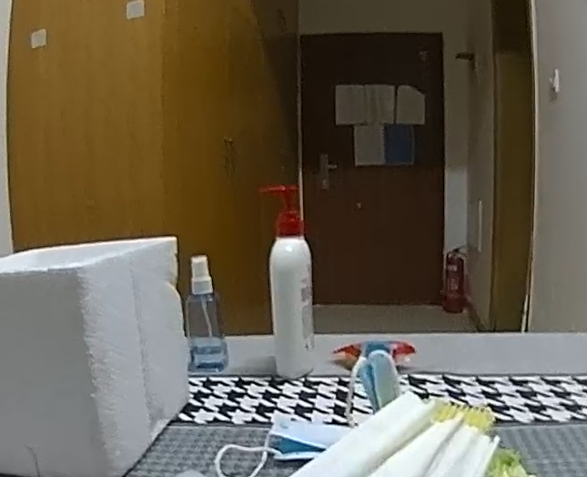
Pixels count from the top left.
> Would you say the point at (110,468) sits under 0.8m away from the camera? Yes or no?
Yes
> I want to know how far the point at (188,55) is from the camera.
Approximately 1.83m
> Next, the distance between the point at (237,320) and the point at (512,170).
Approximately 1.64m
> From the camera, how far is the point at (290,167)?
Approximately 3.83m
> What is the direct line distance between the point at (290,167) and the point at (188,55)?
Approximately 2.03m
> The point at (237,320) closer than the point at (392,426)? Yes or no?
No
